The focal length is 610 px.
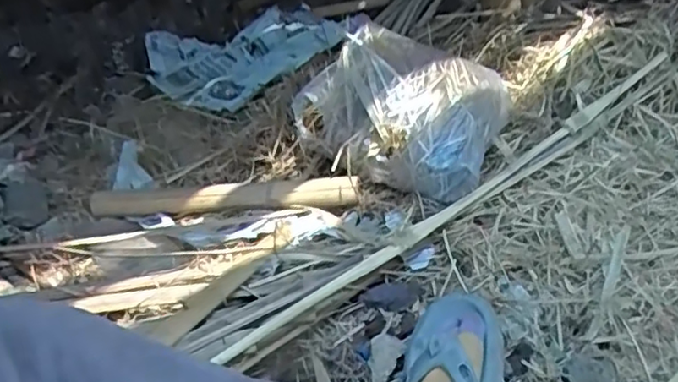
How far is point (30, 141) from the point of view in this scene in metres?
1.263

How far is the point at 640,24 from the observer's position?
108.1 centimetres

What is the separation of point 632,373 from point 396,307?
291 mm

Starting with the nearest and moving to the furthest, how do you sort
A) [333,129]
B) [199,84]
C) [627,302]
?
[627,302], [333,129], [199,84]

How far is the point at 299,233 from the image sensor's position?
35.87 inches

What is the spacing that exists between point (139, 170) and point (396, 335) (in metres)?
0.575

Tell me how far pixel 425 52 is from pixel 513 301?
40.3 centimetres

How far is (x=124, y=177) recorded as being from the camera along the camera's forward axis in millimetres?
1120

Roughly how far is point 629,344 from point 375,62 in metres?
0.512

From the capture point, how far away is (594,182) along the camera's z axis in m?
0.938

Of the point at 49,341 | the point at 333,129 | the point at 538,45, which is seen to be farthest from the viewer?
the point at 538,45

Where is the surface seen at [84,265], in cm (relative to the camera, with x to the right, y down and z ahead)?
(-37.4, 11.0, 90.2)

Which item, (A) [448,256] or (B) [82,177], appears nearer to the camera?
(A) [448,256]

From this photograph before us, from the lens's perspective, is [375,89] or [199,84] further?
[199,84]

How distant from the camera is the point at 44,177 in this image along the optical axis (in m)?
1.167

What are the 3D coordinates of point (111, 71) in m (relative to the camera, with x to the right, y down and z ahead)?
(-0.555, -0.291, 1.493)

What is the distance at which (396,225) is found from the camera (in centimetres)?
90.5

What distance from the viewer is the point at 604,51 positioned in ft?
3.504

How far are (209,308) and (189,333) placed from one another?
48 millimetres

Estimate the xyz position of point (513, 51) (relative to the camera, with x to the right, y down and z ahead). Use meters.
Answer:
(0.327, -0.261, 1.149)

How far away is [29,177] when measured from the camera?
1.127 metres

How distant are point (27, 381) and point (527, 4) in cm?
125.7
